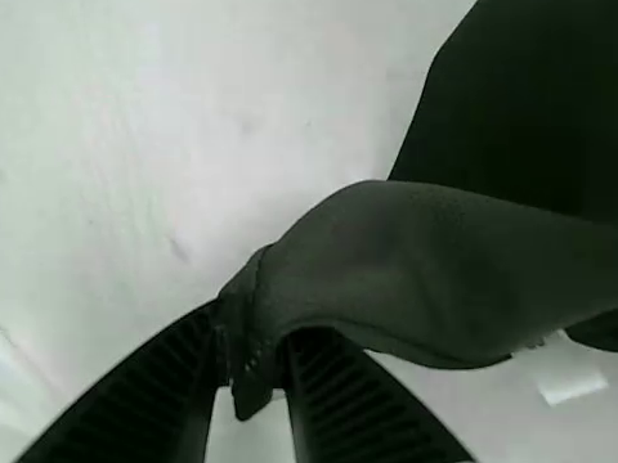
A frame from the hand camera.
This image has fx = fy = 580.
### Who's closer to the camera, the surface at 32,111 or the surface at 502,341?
Comparing the surface at 32,111 and the surface at 502,341, the smaller distance from the camera belongs to the surface at 502,341.

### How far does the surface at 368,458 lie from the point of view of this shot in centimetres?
The surface at 368,458 lies at roughly 8.6 cm from the camera.

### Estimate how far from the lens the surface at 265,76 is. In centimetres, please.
The surface at 265,76 has a depth from the camera of 20.3 cm.

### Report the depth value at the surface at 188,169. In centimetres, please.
The surface at 188,169 appears at a camera distance of 20.8 cm.

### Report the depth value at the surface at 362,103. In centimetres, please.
In this image, the depth of the surface at 362,103 is roughly 18.9 cm.

